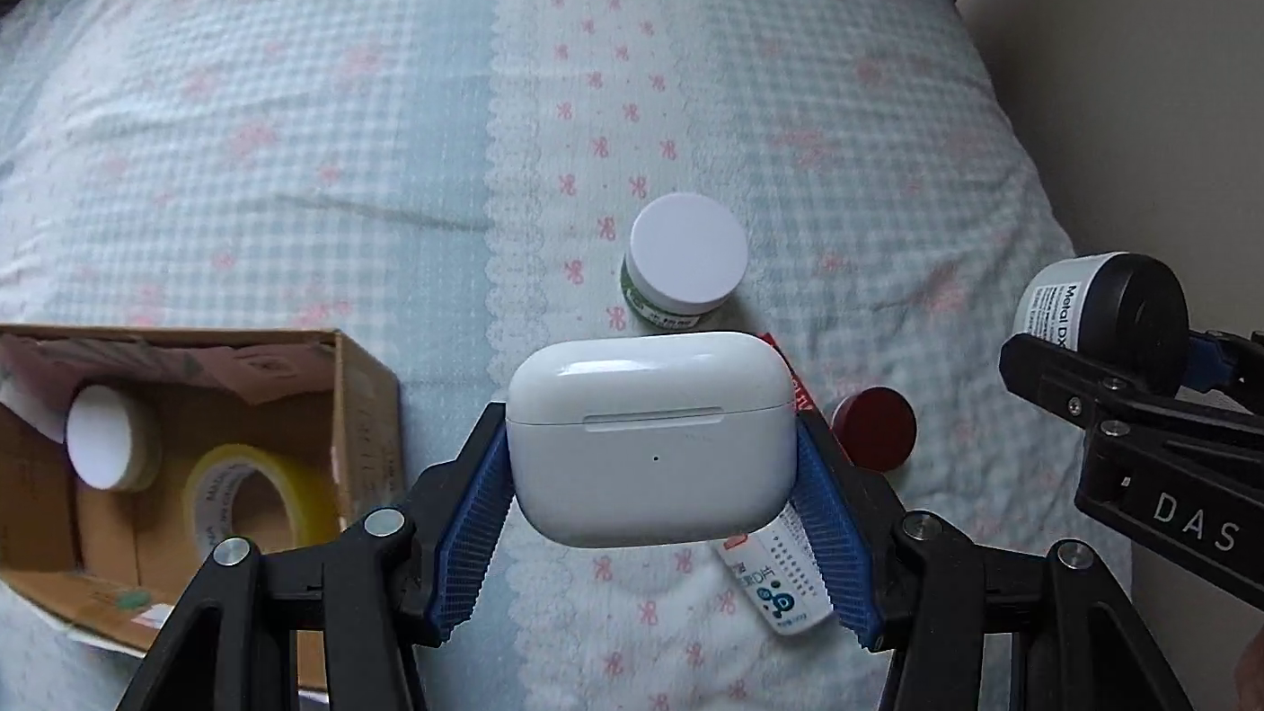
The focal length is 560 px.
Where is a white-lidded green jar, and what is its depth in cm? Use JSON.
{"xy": [682, 262], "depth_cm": 30.5}
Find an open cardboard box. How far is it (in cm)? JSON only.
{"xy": [368, 437], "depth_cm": 23.3}
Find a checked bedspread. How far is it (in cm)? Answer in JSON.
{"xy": [296, 132], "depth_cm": 34.3}
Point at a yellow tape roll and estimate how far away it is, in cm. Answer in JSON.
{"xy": [251, 500], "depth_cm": 25.5}
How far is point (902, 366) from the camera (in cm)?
35.5
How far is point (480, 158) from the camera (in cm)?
36.0
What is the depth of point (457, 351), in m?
0.319
